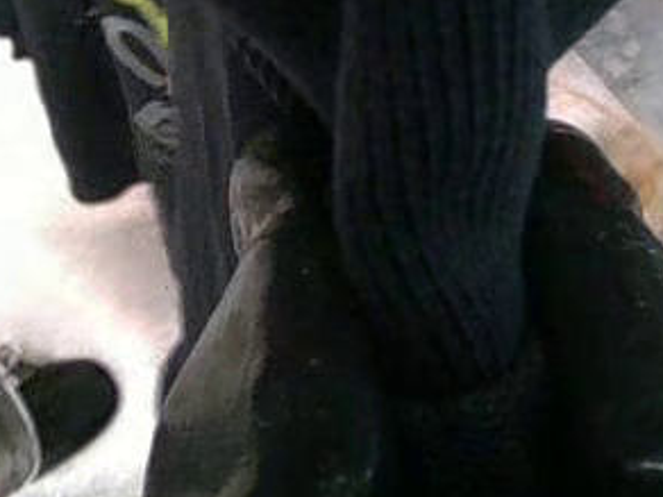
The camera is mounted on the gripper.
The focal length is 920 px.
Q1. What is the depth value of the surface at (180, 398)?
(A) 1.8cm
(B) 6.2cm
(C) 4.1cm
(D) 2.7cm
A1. B

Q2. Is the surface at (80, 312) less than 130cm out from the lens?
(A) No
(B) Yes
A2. B

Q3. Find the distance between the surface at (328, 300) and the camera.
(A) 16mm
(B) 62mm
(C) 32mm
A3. B

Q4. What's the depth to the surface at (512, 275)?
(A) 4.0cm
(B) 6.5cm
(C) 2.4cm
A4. B

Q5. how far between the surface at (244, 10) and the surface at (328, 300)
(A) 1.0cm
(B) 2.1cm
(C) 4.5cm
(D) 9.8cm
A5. B

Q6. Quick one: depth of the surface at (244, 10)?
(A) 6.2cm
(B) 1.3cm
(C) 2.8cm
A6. A

